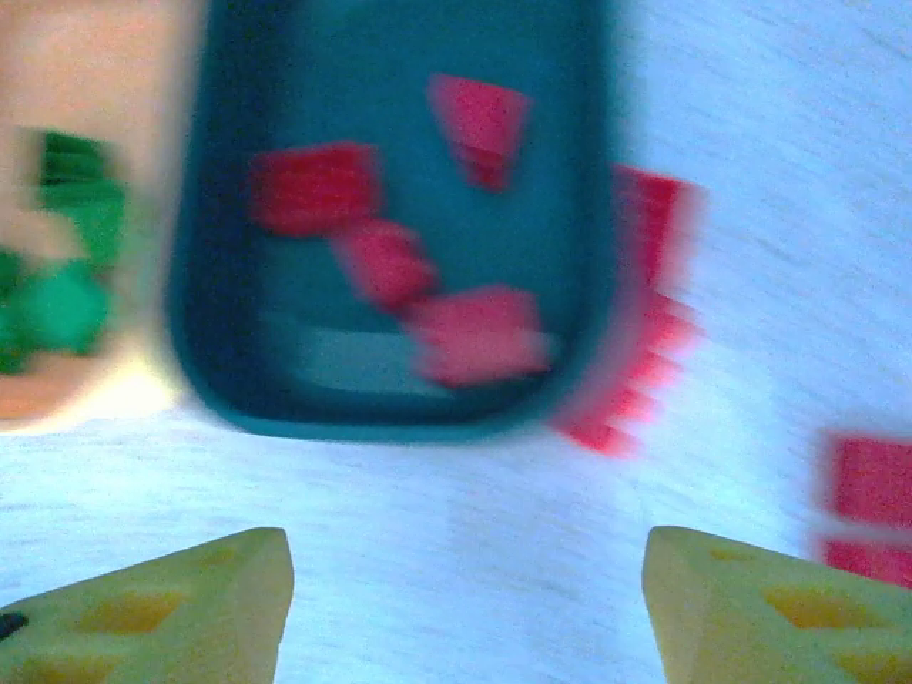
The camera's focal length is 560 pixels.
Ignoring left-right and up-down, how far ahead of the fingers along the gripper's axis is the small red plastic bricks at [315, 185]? 18.3 centimetres.
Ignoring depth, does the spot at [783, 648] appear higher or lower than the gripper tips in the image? Lower.
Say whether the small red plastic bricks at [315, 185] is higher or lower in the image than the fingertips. Higher.
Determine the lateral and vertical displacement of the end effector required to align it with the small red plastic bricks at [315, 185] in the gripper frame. 6.5 centimetres to the left, then 2.8 centimetres up.
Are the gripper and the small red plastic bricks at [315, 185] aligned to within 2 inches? No.
